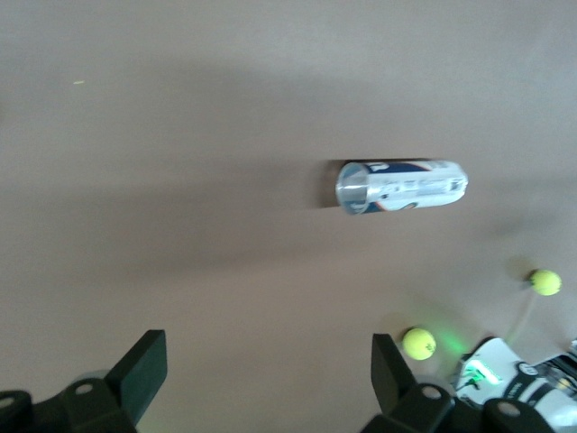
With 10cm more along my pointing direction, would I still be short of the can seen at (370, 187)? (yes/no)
Yes
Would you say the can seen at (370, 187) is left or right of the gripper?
Right
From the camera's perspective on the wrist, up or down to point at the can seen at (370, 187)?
Up
